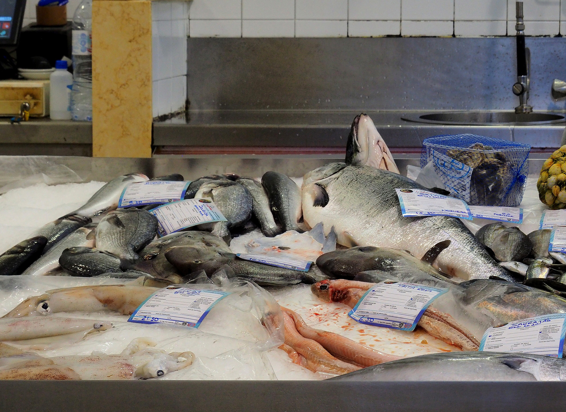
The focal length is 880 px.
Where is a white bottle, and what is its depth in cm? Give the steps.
Location: (60, 92)
Endpoints: (59, 119), (60, 60)
Apparent size = sqrt((60 - 59)^2 + (119 - 60)^2) = 59 px
Actual size ≈ 19.7 cm
Depth = focal length * actual size / apparent size = 880 * 19.7 / 59 = 293.8 cm
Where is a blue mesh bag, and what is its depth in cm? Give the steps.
Location: (478, 168)
Endpoints: (421, 151), (526, 181)
Apparent size = sqrt((526 - 421)^2 + (181 - 151)^2) = 109 px
Actual size ≈ 23.0 cm
Depth = focal length * actual size / apparent size = 880 * 23.0 / 109 = 185.7 cm
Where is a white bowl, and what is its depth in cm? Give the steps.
Location: (36, 73)
Endpoints: (17, 72), (54, 71)
Apparent size = sqrt((54 - 17)^2 + (72 - 71)^2) = 37 px
Actual size ≈ 12.8 cm
Depth = focal length * actual size / apparent size = 880 * 12.8 / 37 = 304.4 cm
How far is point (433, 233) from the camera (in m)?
1.622
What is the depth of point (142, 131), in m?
2.765
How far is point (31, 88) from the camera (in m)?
2.876
